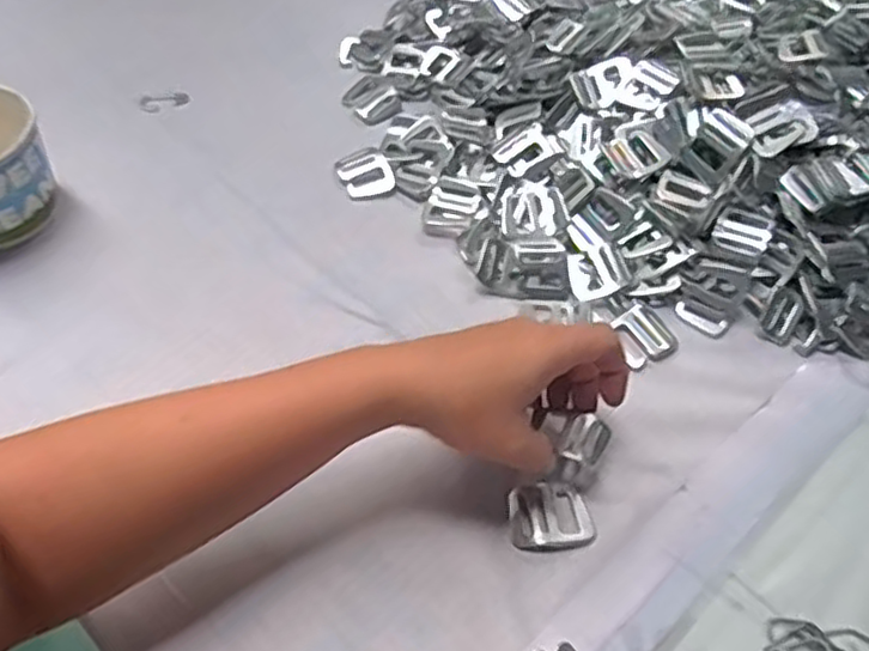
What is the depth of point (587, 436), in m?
0.440
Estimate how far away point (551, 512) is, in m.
0.436
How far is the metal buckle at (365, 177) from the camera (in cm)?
57.8
